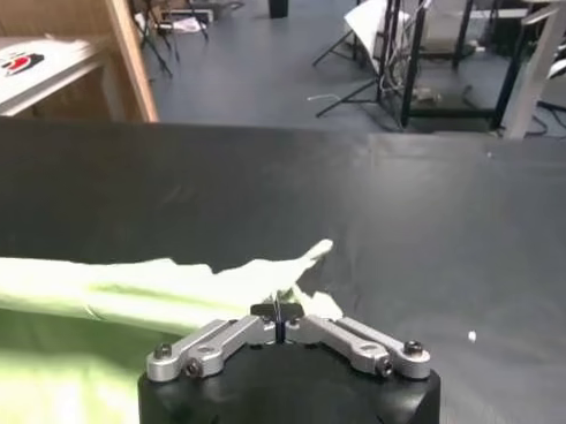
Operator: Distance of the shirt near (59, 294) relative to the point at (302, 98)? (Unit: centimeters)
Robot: 260.2 centimeters
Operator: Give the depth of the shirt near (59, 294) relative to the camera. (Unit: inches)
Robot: 9.3 inches
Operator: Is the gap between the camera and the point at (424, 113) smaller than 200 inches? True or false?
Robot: true
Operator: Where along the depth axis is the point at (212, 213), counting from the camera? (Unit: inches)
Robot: 16.4 inches
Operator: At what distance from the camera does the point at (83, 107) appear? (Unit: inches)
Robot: 51.2 inches
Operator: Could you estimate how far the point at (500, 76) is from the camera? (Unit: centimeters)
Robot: 279.2 centimeters
